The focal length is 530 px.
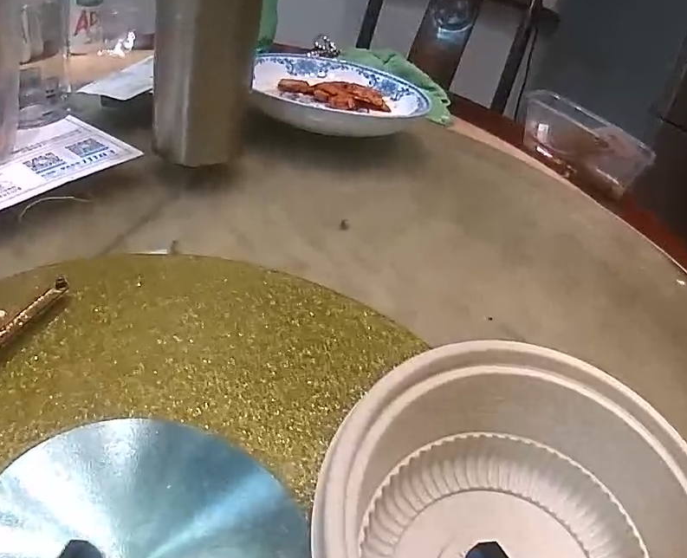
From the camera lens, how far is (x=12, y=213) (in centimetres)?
29.4

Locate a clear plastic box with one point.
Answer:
(586, 142)

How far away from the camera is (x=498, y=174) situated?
0.491m

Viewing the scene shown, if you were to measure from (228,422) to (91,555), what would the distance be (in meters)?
0.097

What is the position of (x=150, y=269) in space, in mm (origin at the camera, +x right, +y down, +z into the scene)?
(-92, -7, 245)

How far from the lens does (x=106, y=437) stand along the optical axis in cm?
16.5

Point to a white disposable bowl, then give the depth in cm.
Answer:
(534, 510), 17.7 cm

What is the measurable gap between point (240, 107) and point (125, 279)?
0.153 metres

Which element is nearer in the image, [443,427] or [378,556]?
[378,556]

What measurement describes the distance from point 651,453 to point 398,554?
99 mm

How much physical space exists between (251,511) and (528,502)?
0.337 ft

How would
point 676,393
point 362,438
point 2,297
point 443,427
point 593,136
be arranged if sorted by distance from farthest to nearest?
1. point 593,136
2. point 676,393
3. point 2,297
4. point 443,427
5. point 362,438

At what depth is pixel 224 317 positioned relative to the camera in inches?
9.04

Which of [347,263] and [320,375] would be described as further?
[347,263]

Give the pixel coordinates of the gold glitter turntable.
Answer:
(204, 337)

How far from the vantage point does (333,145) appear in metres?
0.448

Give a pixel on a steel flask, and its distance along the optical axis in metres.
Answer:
(204, 25), 0.287 metres

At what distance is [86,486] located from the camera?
14.9cm

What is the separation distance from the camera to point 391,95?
0.500m

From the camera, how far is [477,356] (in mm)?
169

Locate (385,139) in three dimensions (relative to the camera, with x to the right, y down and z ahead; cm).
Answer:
(4.0, -13.0, 48.4)
